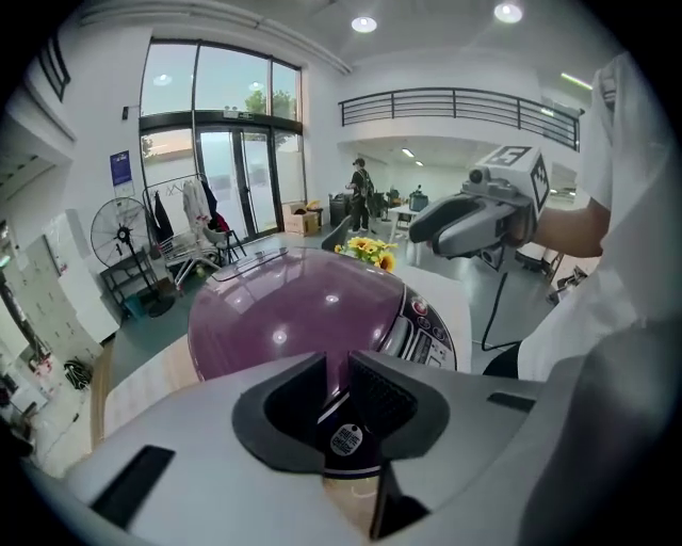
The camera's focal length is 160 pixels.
### Are the camera and the control panel located at x=426, y=339 more than 0.06 m apart? (yes/no)
yes

### From where this photo was taken, how far away is the spot at pixel x=191, y=274? I need it in metres.
approx. 2.11 m

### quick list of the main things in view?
A glossy purple appliance, yellow flowers, a standing fan, a clothes rack, glass doors, a railed balcony, a person in the background and a handheld gripper.

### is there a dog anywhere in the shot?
No, no dog in view.

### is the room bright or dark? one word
Bright

